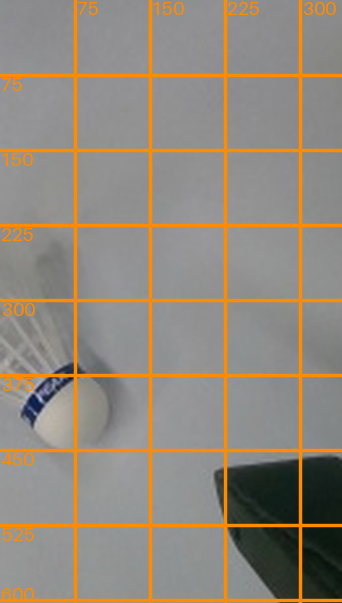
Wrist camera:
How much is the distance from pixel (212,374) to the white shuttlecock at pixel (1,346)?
Around 7.1 cm.
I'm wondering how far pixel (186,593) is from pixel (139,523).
Around 2.6 cm.
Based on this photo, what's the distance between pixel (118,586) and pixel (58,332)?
Around 8.7 cm.
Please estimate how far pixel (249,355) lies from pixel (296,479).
Around 10.1 cm.
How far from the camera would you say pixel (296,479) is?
Around 8.2 cm.
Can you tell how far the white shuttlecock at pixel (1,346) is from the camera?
Around 19.4 cm.
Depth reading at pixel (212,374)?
Around 18.9 cm.
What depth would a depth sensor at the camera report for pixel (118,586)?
Around 19.1 cm.
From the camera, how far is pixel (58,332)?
Around 20.9 cm.
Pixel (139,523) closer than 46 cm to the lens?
Yes.
